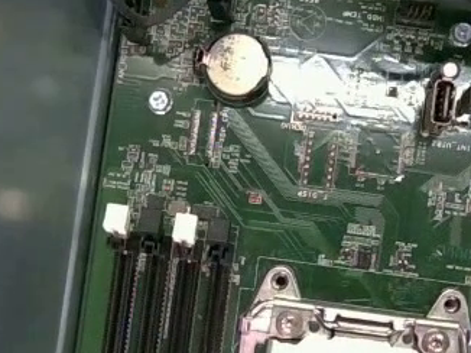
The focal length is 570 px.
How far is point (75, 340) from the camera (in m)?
0.184
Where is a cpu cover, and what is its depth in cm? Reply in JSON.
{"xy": [340, 332], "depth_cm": 17.9}
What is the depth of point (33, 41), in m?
0.141
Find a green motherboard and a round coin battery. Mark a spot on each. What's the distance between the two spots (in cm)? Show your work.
Green motherboard: at (318, 175), depth: about 18.6 cm
Round coin battery: at (234, 65), depth: about 18.0 cm
Difference across the image: about 4.3 cm
Depth difference = 18.6 - 18.0 = 0.6 cm
Straight-line distance = sqrt(difference across the image^2 + depth difference^2) = sqrt(4.3^2 + 0.6^2) = 4.3 cm
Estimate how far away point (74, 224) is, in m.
0.178
